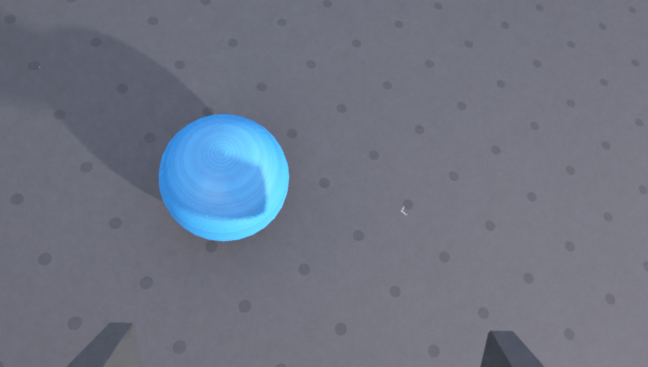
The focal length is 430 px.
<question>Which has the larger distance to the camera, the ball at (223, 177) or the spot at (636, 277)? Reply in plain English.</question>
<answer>It would be the spot at (636, 277).</answer>
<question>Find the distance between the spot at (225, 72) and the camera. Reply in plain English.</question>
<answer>It's 23.7 centimetres away.</answer>
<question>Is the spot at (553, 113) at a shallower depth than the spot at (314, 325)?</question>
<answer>nope</answer>
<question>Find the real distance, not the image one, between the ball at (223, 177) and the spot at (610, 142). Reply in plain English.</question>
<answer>They're about 23.2 centimetres apart.</answer>
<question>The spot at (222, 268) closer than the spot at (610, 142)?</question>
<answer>yep</answer>
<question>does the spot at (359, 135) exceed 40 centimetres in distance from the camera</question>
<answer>nope</answer>
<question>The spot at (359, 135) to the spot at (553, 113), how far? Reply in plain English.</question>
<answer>They're about 12.2 centimetres apart.</answer>
